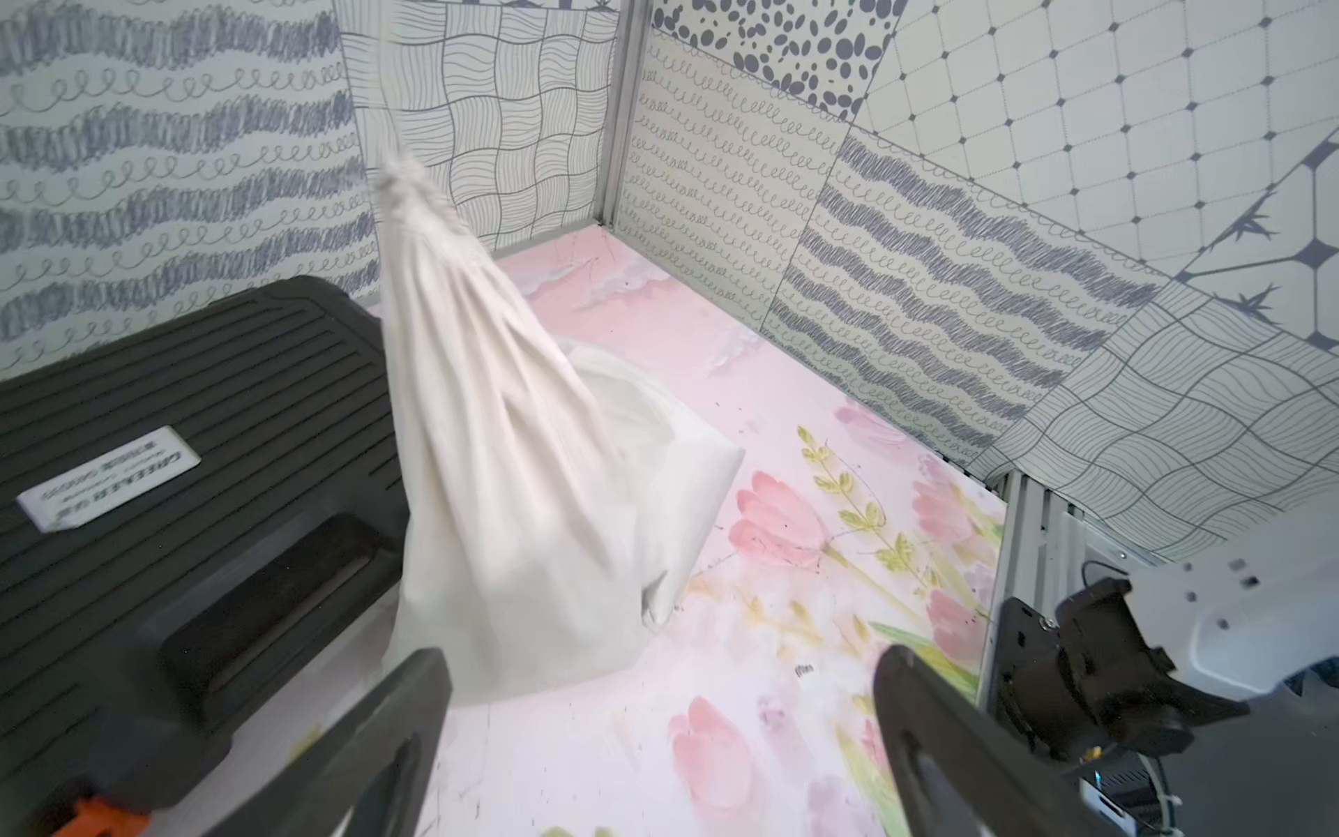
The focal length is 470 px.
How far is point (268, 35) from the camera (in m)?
0.375
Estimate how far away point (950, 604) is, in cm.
46.7
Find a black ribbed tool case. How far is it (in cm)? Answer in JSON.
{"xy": [169, 605], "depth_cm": 25.1}
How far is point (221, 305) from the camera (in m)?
0.388
